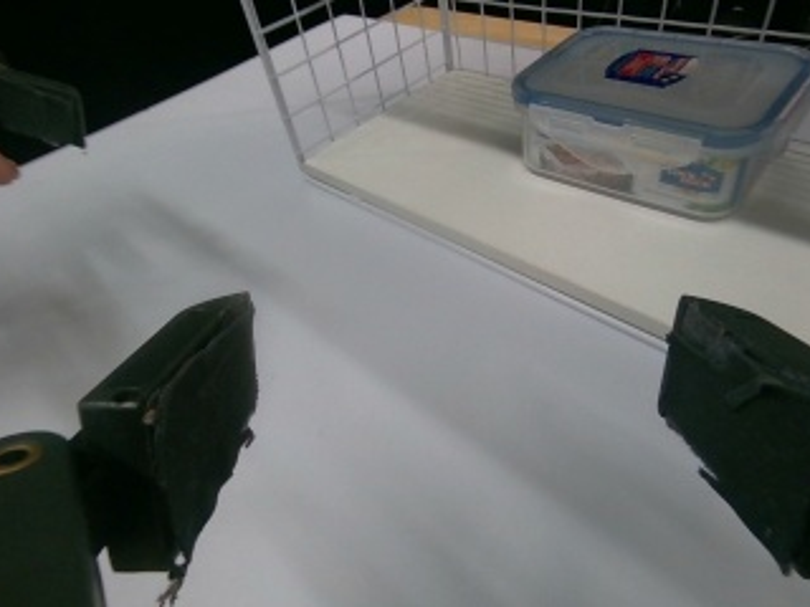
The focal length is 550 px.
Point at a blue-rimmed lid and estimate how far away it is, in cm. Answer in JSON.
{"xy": [702, 87], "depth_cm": 24.7}
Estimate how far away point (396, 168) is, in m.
0.340
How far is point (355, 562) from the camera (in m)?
0.189
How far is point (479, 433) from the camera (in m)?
0.216
